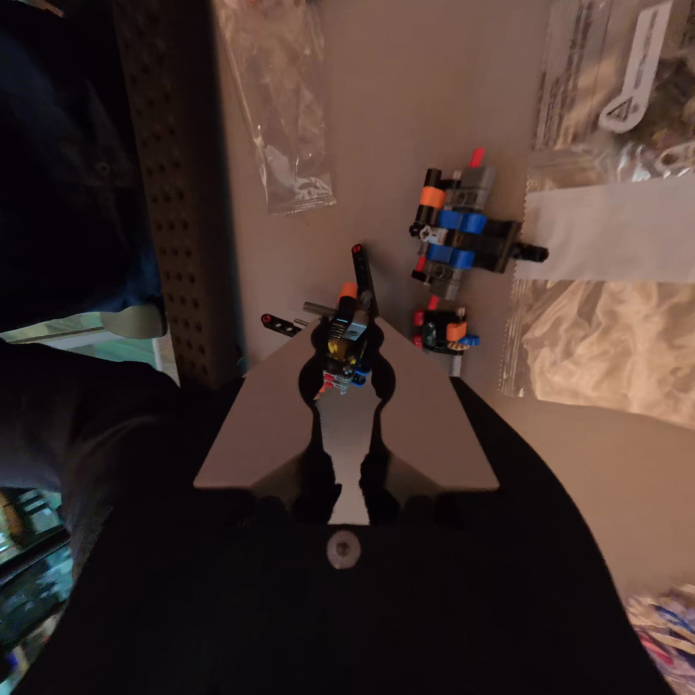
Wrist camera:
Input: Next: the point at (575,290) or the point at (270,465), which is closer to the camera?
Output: point at (270,465)
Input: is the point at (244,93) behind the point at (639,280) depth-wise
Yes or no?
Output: Yes.
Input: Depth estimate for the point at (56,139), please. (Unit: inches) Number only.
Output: 10.8
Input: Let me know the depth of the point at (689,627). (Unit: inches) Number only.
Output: 6.1
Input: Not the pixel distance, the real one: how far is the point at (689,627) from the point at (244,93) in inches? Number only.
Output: 15.8
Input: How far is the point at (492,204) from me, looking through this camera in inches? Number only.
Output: 5.9
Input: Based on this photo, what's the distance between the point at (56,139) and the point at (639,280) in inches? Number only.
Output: 18.1
